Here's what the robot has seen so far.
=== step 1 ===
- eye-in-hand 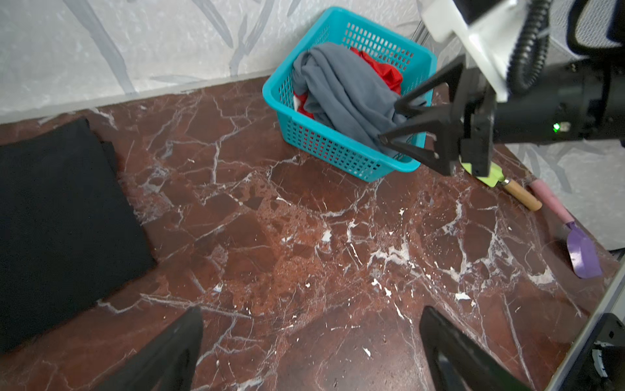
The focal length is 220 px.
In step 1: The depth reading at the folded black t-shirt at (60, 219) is 27 centimeters.
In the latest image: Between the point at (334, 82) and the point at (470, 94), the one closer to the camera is the point at (470, 94).
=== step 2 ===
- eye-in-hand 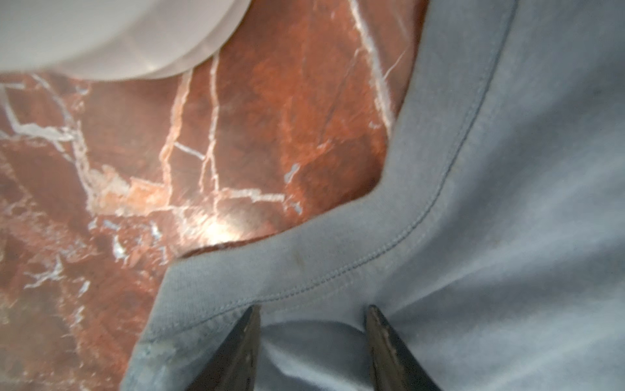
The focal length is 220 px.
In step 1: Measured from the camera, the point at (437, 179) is 47 centimeters away.
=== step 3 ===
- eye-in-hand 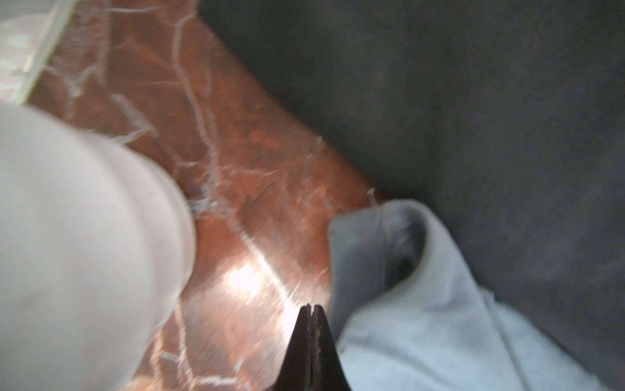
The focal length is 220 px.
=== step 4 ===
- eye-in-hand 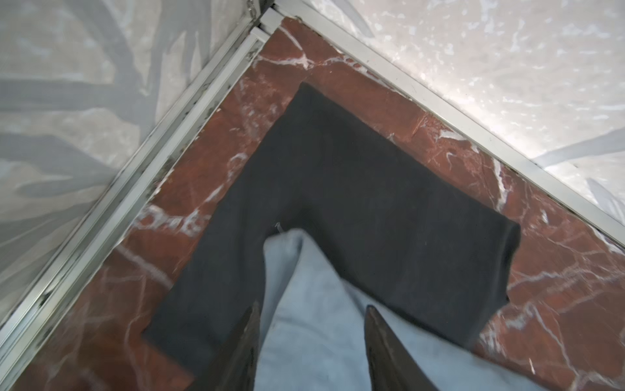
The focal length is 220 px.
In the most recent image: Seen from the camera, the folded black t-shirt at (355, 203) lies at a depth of 19 centimeters.
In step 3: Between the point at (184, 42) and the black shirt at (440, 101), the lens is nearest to the black shirt at (440, 101).
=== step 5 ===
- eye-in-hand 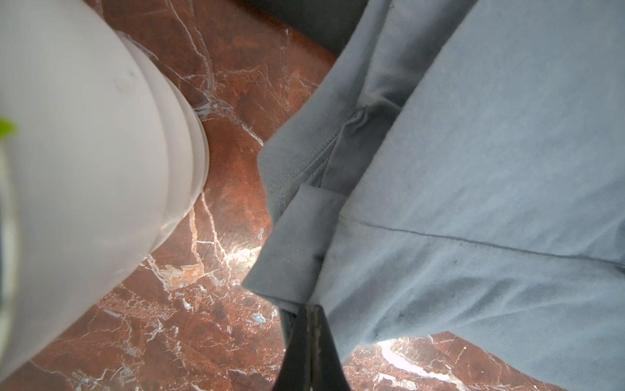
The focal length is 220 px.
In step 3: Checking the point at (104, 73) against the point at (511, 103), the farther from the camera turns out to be the point at (104, 73).
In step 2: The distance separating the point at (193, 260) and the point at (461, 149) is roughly 12 centimeters.
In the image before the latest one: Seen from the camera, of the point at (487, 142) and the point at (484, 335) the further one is the point at (487, 142).
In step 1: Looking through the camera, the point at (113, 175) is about 31 centimeters away.
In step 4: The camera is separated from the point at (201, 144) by 21 centimeters.
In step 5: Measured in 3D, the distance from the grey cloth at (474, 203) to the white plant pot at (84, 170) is 15 centimeters.
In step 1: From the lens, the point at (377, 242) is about 37 centimeters away.
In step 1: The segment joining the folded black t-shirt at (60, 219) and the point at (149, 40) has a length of 30 centimeters.
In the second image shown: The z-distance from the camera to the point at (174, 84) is 8 centimeters.
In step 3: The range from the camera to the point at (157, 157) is 11 centimeters.
